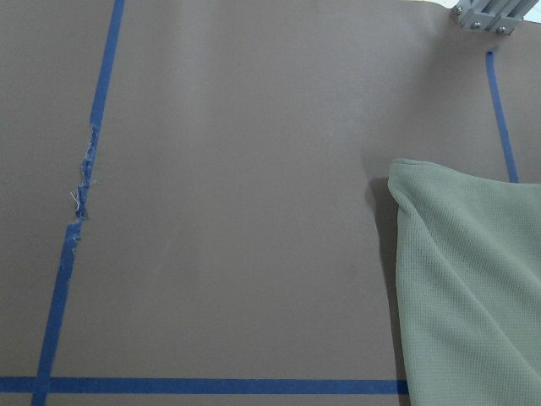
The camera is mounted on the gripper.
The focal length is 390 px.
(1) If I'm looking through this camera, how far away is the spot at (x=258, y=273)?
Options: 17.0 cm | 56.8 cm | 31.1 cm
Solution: 31.1 cm
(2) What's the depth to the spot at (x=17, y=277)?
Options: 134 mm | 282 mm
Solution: 282 mm
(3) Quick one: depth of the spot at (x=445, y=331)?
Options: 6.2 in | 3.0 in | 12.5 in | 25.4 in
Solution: 12.5 in
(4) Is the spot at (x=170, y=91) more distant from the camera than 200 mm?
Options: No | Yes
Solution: Yes
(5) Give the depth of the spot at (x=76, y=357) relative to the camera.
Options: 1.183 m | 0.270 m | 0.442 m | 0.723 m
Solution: 0.270 m
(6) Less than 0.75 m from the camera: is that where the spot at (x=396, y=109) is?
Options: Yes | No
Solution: Yes
